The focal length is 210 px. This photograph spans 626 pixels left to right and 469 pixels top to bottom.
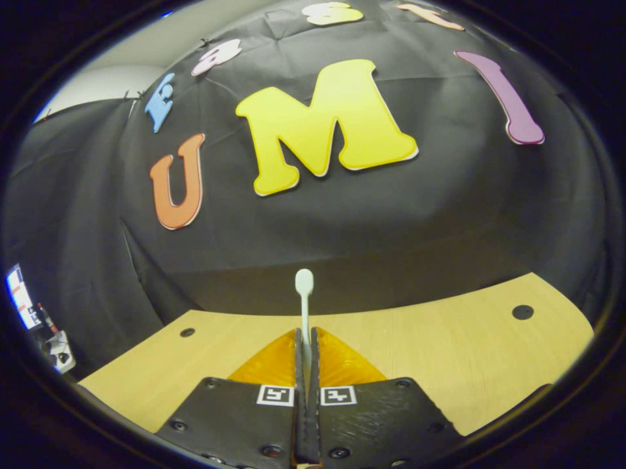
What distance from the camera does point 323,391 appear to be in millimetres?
63

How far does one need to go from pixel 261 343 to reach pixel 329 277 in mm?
233

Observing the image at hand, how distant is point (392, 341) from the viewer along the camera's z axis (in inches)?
12.81

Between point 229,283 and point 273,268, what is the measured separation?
16.3 centimetres

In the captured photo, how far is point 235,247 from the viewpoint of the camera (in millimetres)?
506

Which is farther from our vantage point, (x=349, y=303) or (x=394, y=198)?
(x=349, y=303)

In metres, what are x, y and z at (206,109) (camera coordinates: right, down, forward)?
(-0.330, -0.448, 0.487)

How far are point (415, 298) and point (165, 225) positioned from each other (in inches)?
30.13

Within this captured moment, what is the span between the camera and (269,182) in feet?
1.480

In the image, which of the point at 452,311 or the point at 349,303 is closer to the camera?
the point at 452,311

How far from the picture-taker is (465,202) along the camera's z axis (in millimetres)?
315

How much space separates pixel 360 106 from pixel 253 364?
0.466 meters

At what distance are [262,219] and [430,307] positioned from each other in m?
0.440

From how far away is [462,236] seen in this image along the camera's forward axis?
33.8cm

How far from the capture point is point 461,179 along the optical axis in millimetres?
306

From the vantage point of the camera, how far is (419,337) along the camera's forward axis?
309 millimetres

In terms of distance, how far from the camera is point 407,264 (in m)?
0.391

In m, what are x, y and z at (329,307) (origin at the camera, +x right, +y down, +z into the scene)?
(0.040, 0.195, 0.473)

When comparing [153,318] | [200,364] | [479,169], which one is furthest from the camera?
[153,318]

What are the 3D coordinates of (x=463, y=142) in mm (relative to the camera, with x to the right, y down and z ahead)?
(281, -198, 281)

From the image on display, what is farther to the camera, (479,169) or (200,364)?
(200,364)

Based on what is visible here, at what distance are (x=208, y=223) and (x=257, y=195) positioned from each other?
17.6cm

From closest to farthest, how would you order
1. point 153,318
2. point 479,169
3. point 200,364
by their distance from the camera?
point 479,169
point 200,364
point 153,318
